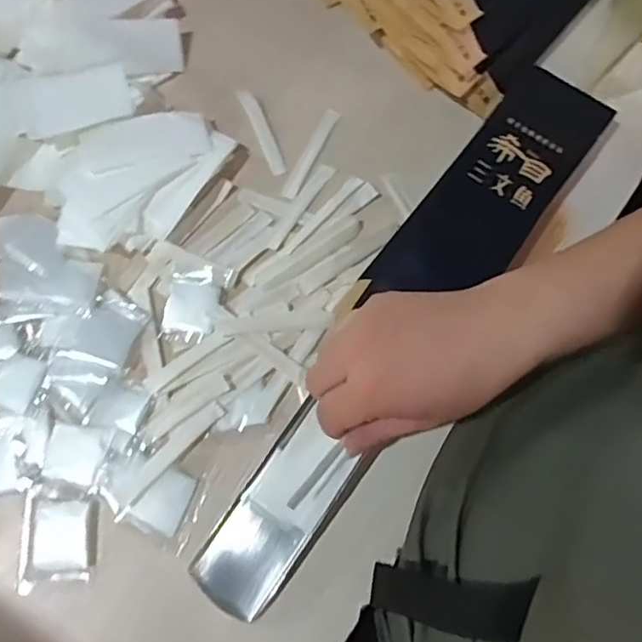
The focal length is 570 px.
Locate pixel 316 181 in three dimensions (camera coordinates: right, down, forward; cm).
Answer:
(-0.5, -11.6, 46.4)

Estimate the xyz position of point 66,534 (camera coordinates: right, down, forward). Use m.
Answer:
(-0.171, 0.141, 0.384)

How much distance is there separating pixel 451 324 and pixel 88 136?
309 millimetres

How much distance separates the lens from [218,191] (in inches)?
17.74

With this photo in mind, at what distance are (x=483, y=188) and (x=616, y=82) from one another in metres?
0.188

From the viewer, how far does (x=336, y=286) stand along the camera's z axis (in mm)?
442

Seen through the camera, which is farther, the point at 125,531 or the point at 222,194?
the point at 222,194

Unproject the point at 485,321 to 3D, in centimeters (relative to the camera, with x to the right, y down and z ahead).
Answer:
(8.9, -0.1, 32.2)

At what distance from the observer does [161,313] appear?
0.428 meters

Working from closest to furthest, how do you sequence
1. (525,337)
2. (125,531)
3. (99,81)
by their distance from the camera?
1. (525,337)
2. (125,531)
3. (99,81)

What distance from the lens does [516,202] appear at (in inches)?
17.38

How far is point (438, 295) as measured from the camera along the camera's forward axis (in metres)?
0.346

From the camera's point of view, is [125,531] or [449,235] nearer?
[125,531]

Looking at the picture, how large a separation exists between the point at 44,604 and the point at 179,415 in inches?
5.75

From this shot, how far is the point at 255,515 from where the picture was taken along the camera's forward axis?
0.390m

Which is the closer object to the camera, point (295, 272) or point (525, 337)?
point (525, 337)

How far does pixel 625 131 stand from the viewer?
1.631ft

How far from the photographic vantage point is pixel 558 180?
444 mm

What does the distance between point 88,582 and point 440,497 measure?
240 mm

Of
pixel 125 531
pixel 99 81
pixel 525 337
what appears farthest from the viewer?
pixel 99 81

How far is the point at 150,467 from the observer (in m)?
0.398

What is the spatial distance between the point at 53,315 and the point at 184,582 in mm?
209

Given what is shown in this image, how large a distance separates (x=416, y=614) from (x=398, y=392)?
129 millimetres
